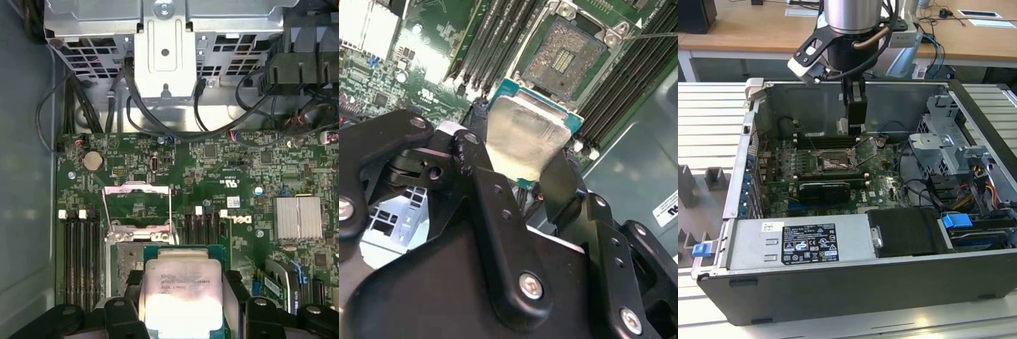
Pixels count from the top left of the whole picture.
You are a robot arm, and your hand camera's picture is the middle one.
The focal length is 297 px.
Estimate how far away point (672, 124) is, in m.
0.240
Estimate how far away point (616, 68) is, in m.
0.260
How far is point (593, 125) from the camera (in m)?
0.294
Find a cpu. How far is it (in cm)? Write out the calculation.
Location: (524, 134)
Opposite edges: (488, 114), (556, 153)
Apparent size = √((556 - 488)² + (153 - 114)²) = 78 px
Physical size ≈ 4.1 cm
Distance from the camera = focal length × physical size / apparent size = 297 × 4.1 / 78 = 15.6 cm
